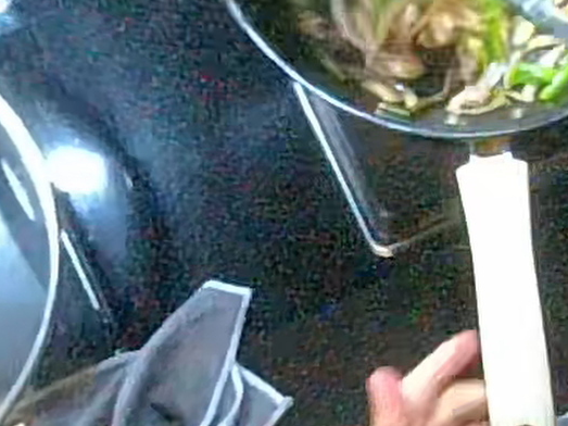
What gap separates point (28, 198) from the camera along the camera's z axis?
1.824 feet

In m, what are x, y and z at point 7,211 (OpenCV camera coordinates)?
(-0.152, 0.000, 0.551)

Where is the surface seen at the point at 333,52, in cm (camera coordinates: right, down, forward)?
(3.0, -8.9, 48.5)

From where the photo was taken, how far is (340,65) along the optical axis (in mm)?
484

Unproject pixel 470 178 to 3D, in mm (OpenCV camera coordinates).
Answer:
(97, -18, 435)

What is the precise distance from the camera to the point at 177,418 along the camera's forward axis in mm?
549

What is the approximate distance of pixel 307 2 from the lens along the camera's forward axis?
487mm

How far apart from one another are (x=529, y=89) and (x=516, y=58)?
0.021 meters

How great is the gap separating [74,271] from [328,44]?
216 millimetres

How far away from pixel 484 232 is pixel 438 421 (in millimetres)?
104

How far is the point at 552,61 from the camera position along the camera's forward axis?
1.502 feet

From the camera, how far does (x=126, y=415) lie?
0.534m

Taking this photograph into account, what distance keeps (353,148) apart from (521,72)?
0.418 feet

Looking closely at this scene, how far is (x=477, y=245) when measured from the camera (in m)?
0.424

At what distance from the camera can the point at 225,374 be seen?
21.91 inches

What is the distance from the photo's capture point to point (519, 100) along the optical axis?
0.462m
